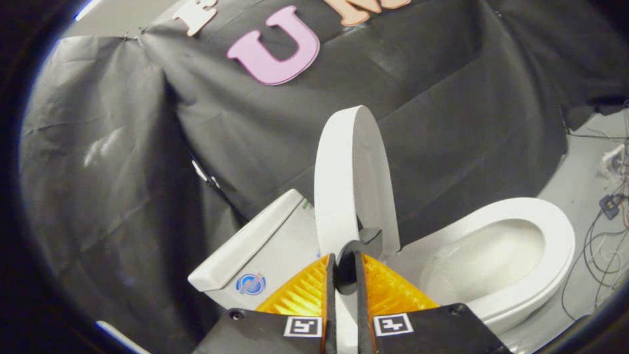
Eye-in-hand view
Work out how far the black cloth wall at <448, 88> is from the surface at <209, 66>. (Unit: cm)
Roughly 90.3 cm.
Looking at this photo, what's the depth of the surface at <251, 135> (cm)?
It's roughly 72.8 cm from the lens.
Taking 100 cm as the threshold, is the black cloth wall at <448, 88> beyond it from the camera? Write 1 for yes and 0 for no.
0
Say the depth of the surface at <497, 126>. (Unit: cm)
I'd estimate 59.7 cm.
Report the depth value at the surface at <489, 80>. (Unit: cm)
Somewhere near 55.8 cm.
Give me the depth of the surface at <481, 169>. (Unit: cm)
64.5 cm.
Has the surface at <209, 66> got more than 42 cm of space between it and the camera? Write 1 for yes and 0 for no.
1
